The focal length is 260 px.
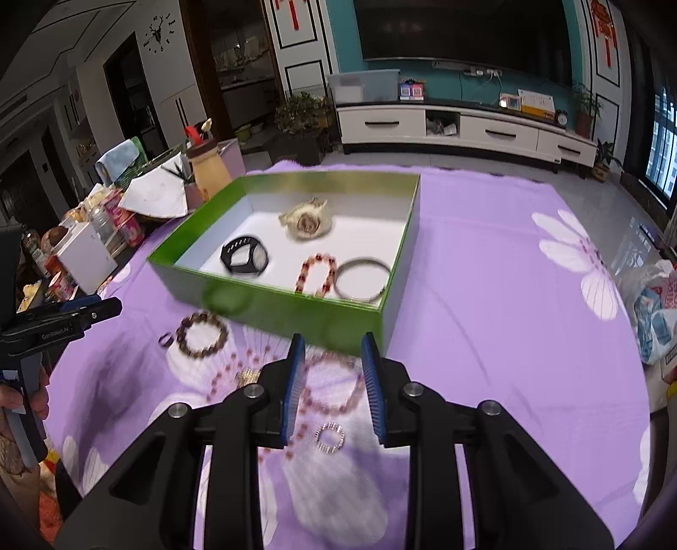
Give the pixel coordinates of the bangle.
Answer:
(363, 279)

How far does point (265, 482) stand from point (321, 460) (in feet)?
0.156

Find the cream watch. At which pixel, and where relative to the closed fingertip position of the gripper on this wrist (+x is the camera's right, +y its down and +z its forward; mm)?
(306, 219), offset (-37, -106, 190)

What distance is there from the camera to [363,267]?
0.282 m

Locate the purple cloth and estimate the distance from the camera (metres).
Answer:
(487, 296), 0.230 metres

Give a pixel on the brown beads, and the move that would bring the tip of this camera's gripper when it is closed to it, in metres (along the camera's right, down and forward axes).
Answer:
[202,332], offset (-0.146, 0.027, 0.125)

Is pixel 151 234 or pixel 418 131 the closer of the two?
pixel 151 234

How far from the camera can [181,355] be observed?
0.771ft

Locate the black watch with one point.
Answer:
(244, 256)

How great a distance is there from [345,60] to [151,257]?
2.051 meters

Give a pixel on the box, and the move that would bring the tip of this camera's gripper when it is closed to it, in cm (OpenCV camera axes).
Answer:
[271, 303], offset (-4.9, -1.5, 6.3)

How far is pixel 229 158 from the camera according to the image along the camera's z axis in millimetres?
518

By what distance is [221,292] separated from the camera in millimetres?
217

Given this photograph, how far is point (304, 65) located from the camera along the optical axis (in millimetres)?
1559

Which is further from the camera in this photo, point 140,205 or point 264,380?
point 140,205

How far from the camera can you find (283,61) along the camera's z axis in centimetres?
155.9

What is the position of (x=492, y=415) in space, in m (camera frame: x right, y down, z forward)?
(0.048, 0.043, 0.060)

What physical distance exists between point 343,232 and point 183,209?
1.074 feet

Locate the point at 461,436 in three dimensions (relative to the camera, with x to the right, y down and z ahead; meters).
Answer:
(0.039, 0.050, 0.062)

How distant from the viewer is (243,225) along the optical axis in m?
0.397

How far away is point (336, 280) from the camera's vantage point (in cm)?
27.3

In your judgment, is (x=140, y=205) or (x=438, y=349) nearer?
(x=438, y=349)

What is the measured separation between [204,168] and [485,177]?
526 millimetres
